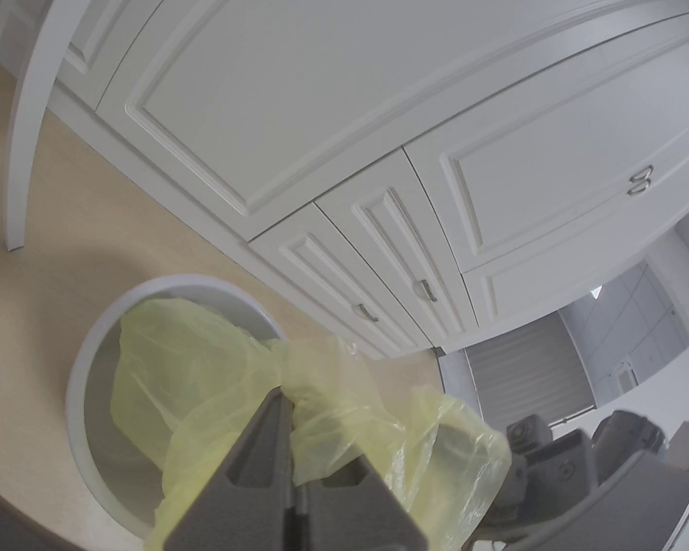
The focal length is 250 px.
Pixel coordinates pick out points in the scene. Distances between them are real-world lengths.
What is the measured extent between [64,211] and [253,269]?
1.401ft

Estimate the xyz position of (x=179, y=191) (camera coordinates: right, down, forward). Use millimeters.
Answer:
(-320, -165, 412)

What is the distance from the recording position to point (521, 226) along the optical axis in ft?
1.772

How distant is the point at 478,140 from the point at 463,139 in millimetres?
31

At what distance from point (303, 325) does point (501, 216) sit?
22.90 inches

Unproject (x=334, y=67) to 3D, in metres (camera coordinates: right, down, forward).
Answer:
(-0.002, -0.285, 0.285)

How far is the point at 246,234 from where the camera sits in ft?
1.644

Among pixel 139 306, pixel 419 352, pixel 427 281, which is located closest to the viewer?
pixel 139 306

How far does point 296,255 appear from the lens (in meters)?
0.562

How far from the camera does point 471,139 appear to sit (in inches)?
14.98

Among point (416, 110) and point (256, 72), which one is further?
point (416, 110)

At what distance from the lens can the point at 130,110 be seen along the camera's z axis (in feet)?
0.880

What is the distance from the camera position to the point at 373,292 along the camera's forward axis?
0.680 metres

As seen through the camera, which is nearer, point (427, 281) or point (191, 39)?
point (191, 39)

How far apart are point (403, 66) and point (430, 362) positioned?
218.6 cm

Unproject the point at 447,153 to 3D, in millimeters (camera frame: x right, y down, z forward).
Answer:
(183, -204, 401)

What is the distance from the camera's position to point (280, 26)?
233 millimetres

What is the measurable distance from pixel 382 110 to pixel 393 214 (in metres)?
0.198

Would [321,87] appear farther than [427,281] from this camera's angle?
No

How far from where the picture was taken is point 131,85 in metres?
0.239

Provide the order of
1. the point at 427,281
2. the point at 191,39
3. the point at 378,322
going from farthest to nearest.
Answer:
the point at 378,322 > the point at 427,281 > the point at 191,39

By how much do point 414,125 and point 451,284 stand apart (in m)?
0.448

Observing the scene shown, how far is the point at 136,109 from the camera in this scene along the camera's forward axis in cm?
27.2
